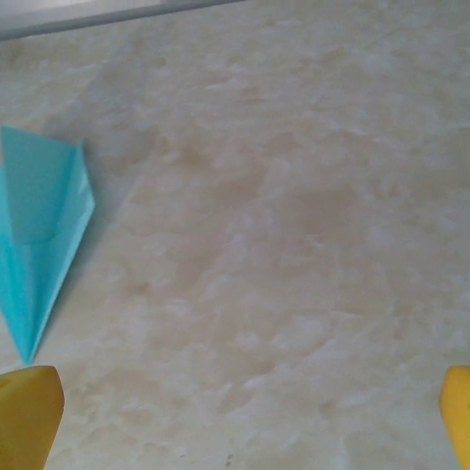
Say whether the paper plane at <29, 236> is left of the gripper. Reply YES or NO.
YES
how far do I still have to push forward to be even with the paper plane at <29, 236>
About 21.7 cm
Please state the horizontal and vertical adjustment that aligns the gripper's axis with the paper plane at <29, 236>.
18.1 cm to the left, then 6.2 cm down
